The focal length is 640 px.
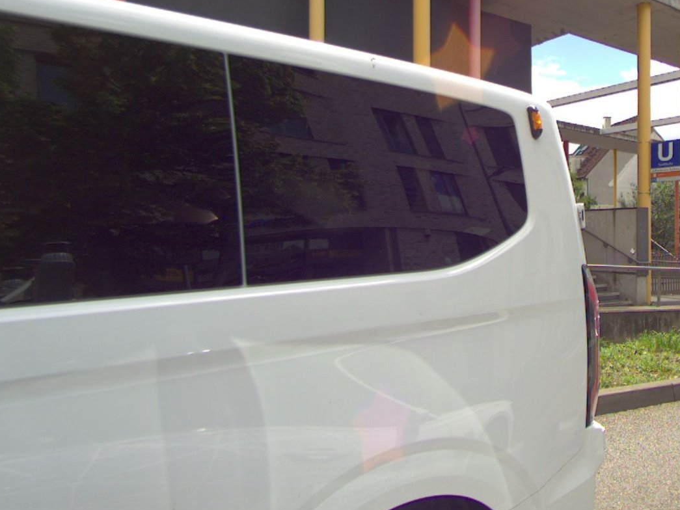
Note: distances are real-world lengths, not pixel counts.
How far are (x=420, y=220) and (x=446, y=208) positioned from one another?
0.20m

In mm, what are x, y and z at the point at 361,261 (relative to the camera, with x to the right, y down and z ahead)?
(59, 16, 1650)

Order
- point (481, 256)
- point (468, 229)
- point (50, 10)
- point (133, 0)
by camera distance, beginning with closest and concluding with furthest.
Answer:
1. point (50, 10)
2. point (133, 0)
3. point (481, 256)
4. point (468, 229)

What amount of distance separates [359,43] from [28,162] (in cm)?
78

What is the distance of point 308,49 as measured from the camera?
4.84 feet

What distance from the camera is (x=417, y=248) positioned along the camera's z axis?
5.84 feet

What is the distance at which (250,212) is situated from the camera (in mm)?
1490

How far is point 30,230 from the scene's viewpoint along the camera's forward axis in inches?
50.6

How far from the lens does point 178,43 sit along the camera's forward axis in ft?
4.75

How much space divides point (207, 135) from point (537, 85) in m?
1.12

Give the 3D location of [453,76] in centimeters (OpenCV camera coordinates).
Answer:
(32, -49, 177)

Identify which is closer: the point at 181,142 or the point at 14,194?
the point at 14,194

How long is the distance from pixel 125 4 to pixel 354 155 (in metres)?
0.62

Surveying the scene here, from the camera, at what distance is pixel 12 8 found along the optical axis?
1.43m

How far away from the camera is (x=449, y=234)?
1.89 meters

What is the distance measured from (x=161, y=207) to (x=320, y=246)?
0.43m

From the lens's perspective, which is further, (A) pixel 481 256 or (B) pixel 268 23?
(A) pixel 481 256

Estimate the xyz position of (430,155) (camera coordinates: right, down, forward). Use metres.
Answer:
(0.25, -0.26, 1.74)

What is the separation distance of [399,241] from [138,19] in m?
0.79

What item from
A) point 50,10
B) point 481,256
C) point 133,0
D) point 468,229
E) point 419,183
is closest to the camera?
point 50,10

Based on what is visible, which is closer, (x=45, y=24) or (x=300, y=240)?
(x=45, y=24)

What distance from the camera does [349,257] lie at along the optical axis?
1.62m

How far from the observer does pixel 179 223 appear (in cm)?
142
